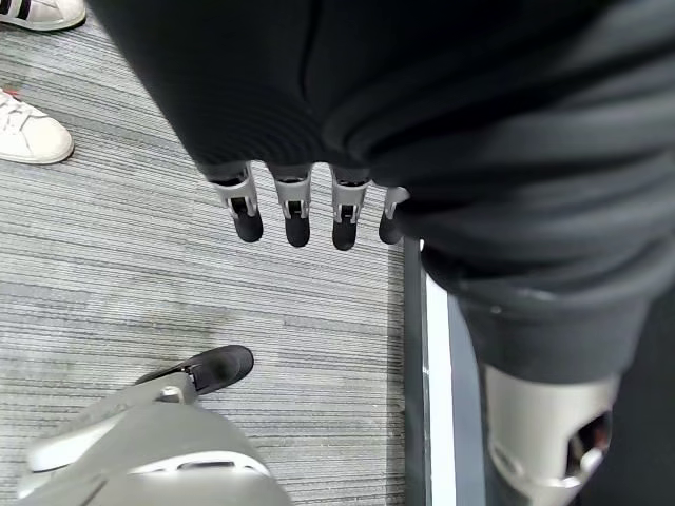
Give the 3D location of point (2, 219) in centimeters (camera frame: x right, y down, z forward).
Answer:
(-51.8, -7.8, 49.5)

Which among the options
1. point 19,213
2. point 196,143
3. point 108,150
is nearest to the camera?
point 196,143

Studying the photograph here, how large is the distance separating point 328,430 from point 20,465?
45.8 centimetres

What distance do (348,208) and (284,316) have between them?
51.1cm

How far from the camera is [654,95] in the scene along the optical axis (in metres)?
0.041

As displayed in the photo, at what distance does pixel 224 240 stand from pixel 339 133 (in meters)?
0.591

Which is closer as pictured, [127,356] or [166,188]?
[127,356]

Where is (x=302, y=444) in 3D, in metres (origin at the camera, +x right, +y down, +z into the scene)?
(-0.078, 0.318, 0.607)

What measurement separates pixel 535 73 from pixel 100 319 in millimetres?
637

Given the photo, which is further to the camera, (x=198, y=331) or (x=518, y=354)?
(x=198, y=331)

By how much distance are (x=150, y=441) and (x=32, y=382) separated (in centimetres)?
48.2

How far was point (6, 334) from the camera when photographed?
471 mm

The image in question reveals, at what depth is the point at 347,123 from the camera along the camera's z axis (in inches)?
2.56

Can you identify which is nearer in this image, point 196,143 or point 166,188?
point 196,143

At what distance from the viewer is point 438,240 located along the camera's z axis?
7.0cm

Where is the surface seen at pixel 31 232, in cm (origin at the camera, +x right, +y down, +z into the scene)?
(-48.3, -6.0, 50.6)

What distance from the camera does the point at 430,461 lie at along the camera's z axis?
1.762 feet

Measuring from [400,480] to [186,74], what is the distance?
2.553 feet

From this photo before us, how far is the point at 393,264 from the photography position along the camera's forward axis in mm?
762

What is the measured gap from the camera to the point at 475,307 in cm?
6.7

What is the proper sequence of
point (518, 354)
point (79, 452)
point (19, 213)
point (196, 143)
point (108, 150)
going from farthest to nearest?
point (108, 150)
point (19, 213)
point (79, 452)
point (196, 143)
point (518, 354)

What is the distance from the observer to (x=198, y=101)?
7.3 centimetres

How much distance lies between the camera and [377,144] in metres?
0.065
